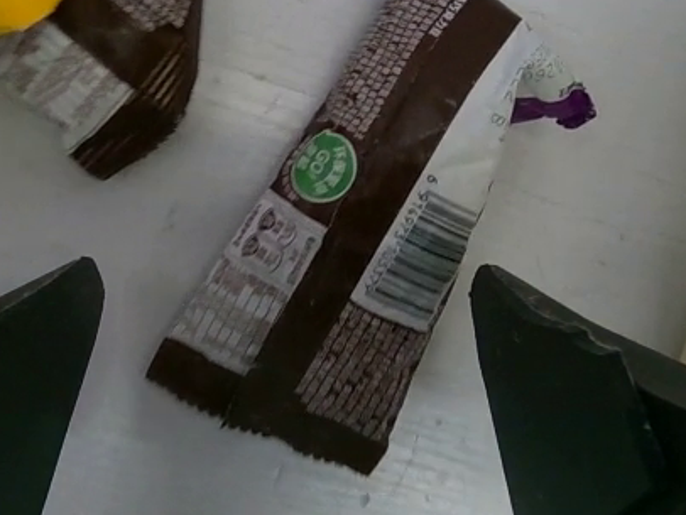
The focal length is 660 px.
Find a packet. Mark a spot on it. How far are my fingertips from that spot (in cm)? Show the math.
Where the fingertips would meet: at (285, 281), depth ≈ 14.9 cm
Packet: at (299, 341), depth ≈ 15.5 cm
Forward = object depth - fingertip depth = 15.5 - 14.9 = 0.6 cm
Right of the fingertips ≈ 0.3 cm
Down from the fingertips ≈ 1.5 cm
Straight-line distance = sqrt(forward^2 + right^2 + down^2) = sqrt(0.6^2 + 0.3^2 + 1.5^2) = 1.6 cm
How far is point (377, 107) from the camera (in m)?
0.145
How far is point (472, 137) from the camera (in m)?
0.140
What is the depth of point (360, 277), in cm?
14.9
